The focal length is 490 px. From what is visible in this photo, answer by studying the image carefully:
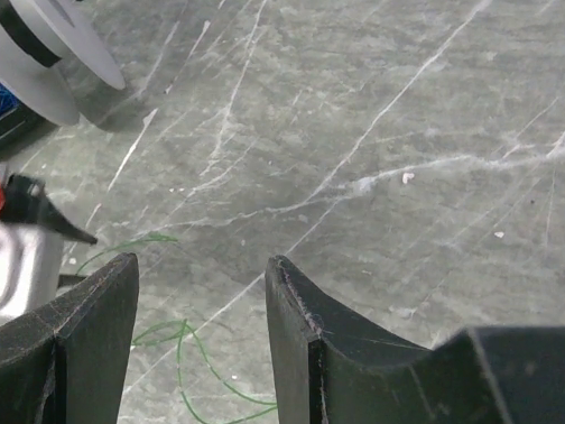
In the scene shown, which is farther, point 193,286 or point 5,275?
point 193,286

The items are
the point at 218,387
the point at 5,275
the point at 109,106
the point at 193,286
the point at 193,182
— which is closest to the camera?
the point at 5,275

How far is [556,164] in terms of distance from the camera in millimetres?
368

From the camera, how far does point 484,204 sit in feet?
1.22

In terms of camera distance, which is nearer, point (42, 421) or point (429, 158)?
point (42, 421)

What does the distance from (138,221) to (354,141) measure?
21.1cm

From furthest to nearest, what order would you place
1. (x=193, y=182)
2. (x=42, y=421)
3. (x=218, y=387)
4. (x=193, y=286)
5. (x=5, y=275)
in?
(x=193, y=182)
(x=193, y=286)
(x=218, y=387)
(x=5, y=275)
(x=42, y=421)

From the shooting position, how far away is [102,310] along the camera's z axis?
0.10m

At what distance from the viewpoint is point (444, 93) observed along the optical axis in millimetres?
411

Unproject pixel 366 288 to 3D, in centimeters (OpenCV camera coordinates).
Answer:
(6.1, 5.7, 37.3)

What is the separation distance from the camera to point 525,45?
40.5 centimetres

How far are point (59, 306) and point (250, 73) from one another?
15.97 inches

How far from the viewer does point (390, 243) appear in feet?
1.25

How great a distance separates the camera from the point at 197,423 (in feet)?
1.22

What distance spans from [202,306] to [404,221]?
175 millimetres

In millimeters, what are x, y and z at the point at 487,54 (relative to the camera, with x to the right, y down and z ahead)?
(163, -127, 412)

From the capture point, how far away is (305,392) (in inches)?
3.21

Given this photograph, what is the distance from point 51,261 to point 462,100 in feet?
1.09

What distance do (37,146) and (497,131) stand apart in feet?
1.52

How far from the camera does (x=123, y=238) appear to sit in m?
0.45

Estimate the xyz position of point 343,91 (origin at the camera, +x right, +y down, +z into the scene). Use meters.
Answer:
(0.052, -0.106, 0.438)

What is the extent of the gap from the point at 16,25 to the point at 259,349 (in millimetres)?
360
